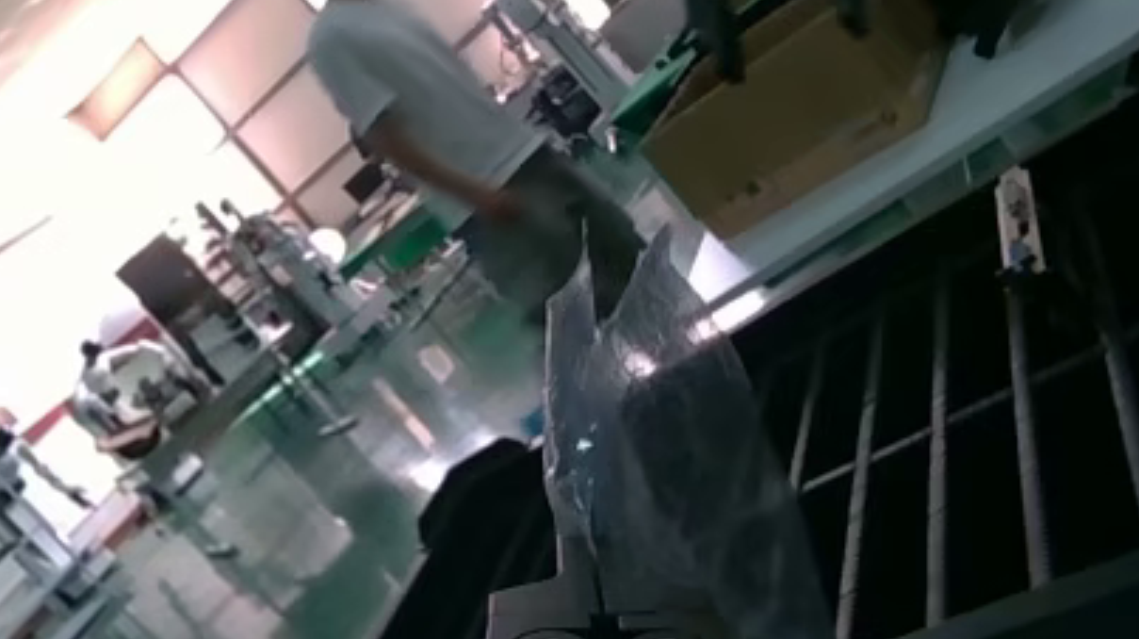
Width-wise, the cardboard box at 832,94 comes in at 0.38 m.
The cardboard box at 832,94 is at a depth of 1.22 m.
